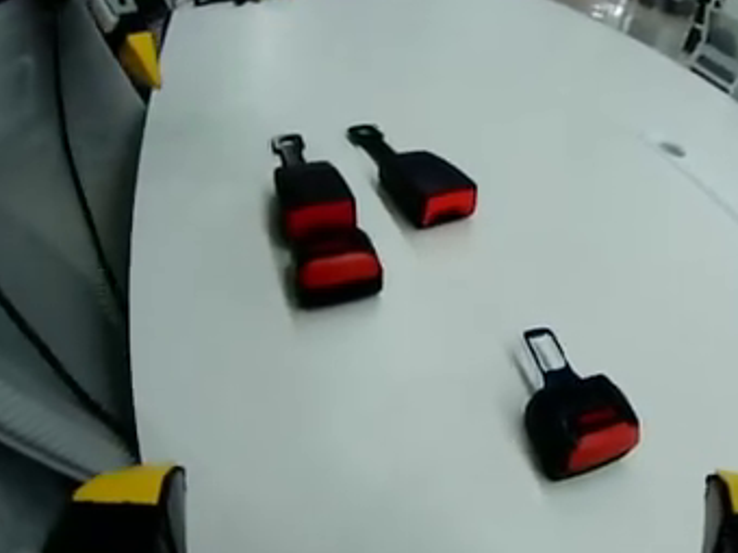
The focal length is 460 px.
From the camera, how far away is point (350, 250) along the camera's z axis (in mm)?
264

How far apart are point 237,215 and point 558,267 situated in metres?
0.238

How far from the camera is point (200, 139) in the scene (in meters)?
0.409

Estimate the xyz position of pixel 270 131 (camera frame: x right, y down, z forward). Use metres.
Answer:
(-0.098, -0.140, 0.423)

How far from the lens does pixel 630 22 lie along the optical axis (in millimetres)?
3645

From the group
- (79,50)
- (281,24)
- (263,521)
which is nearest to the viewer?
(263,521)

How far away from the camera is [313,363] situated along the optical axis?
24.6 centimetres

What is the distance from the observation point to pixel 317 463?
8.07 inches

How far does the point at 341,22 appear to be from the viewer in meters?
0.734

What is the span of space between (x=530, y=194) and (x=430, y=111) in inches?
6.51

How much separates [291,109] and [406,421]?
358 millimetres

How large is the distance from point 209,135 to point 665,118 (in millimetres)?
640

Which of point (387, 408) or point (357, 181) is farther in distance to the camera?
point (357, 181)

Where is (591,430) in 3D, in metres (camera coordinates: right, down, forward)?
(0.102, 0.073, 0.188)

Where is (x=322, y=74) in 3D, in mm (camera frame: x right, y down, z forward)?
(-63, -251, 534)

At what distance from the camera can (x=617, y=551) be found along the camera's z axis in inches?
6.67

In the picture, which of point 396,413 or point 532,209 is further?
point 532,209

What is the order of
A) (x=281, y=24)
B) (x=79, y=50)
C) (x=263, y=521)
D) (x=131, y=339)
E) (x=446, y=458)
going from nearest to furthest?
(x=263, y=521)
(x=446, y=458)
(x=131, y=339)
(x=79, y=50)
(x=281, y=24)

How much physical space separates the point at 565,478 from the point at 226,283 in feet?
0.742

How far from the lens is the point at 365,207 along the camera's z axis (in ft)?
1.132

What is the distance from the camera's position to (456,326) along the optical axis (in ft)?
0.881

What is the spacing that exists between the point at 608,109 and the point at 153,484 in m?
0.668

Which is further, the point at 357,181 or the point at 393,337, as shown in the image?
the point at 357,181
